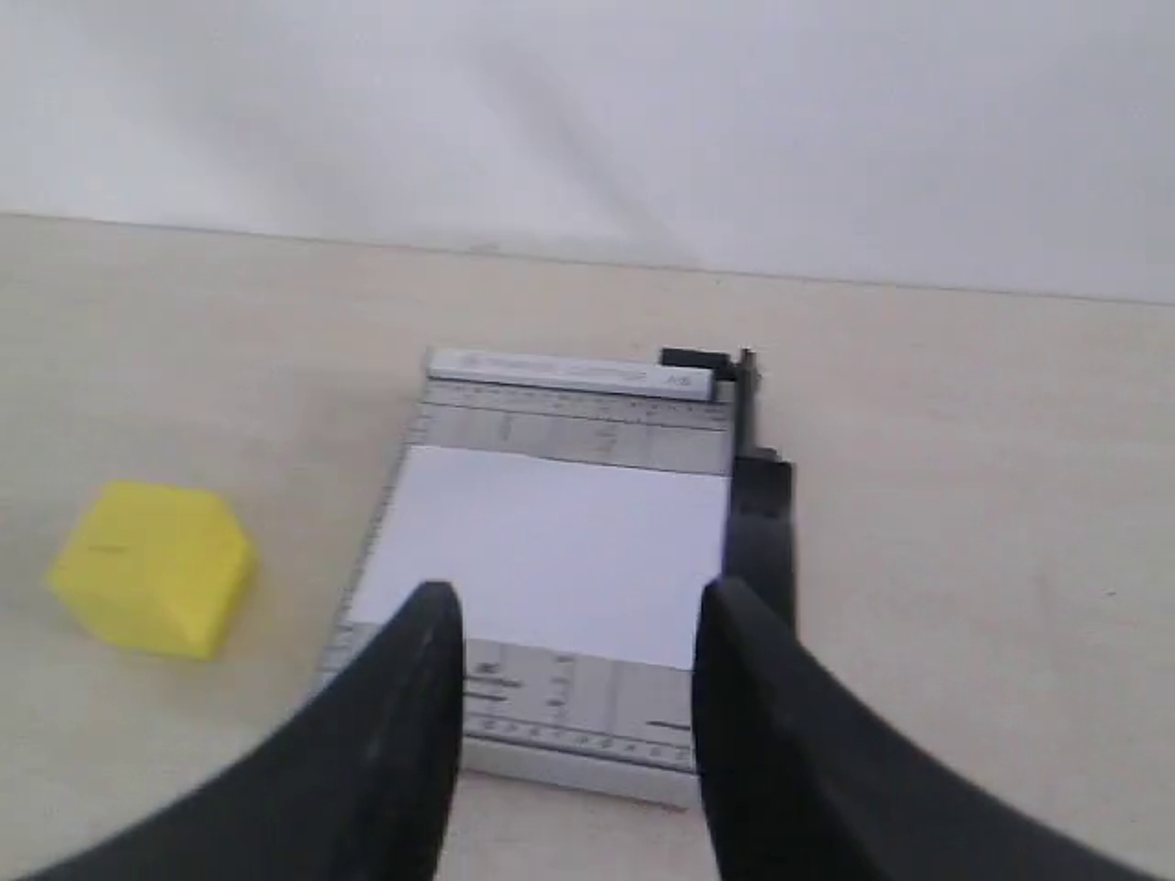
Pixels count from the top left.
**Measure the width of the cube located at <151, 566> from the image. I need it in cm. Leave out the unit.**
8.5

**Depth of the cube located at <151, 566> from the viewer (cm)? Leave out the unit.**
42.5

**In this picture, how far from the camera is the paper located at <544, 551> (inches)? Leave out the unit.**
17.2

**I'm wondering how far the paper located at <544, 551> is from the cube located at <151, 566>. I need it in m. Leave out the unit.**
0.183

